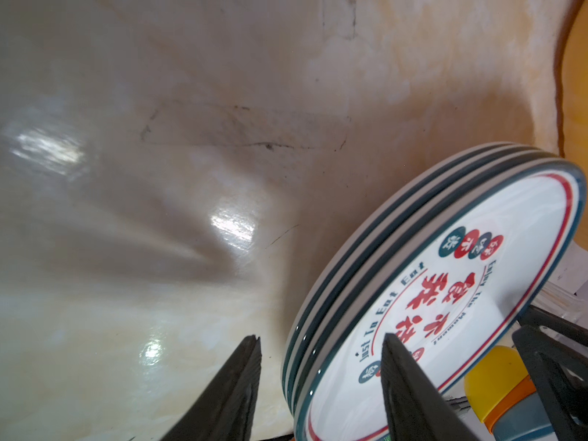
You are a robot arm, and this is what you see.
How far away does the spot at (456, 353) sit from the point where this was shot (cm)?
19.7 centimetres.
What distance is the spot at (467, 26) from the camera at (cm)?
9.1 centimetres.
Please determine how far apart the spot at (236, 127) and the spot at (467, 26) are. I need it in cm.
10.1 centimetres.
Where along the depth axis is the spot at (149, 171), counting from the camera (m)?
0.078 metres.
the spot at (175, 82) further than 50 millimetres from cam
Yes.
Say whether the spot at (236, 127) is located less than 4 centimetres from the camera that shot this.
No.
